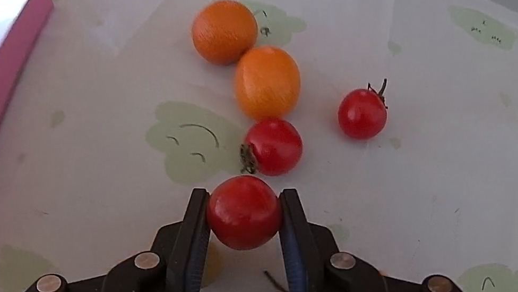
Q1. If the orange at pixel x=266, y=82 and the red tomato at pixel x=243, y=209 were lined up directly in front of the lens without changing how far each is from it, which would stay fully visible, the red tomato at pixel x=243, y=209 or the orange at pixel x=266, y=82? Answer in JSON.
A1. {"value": "the red tomato"}

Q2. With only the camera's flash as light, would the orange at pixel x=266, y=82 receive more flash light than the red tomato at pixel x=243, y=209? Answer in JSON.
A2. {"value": "no"}

